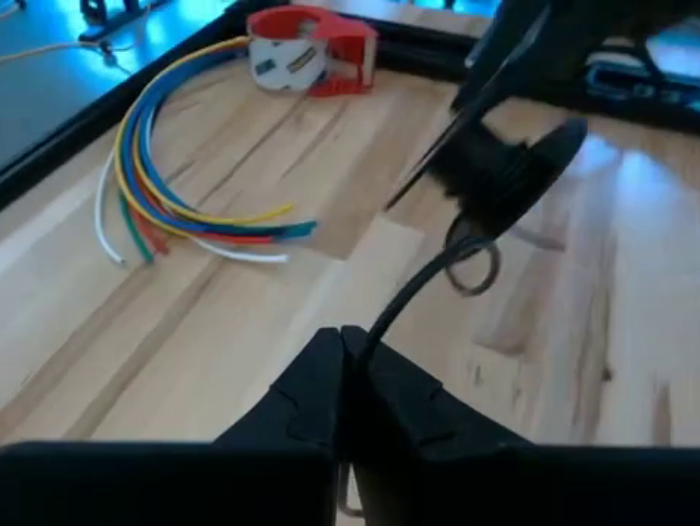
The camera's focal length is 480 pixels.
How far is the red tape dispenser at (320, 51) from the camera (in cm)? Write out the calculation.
True size ≈ 12.5 cm
Edges: (249, 45), (374, 57)
Size in the image = √((374 − 249)² + (57 − 45)²) = 126 px
Depth = focal length × true size ÷ size in the image = 480 × 12.5 ÷ 126 = 47.6 cm
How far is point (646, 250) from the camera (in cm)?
34.1
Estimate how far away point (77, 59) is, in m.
2.462
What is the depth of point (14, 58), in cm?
250.4
